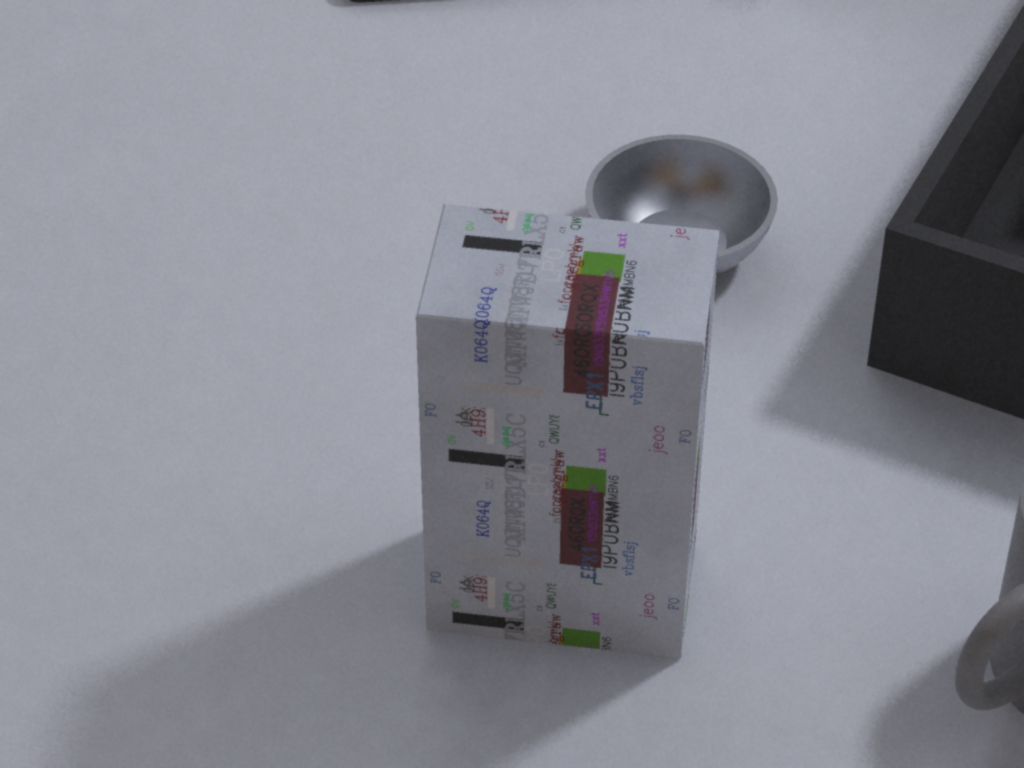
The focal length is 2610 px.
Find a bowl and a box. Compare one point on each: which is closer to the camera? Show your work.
Bowl: pixel (687, 190), depth: about 113.0 cm
Box: pixel (563, 426), depth: about 88.0 cm
Comparison: 88.0 < 113.0
Closer to the camera: box
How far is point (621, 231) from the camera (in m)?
0.882
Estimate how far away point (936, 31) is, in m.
1.225
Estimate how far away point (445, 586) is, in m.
0.947
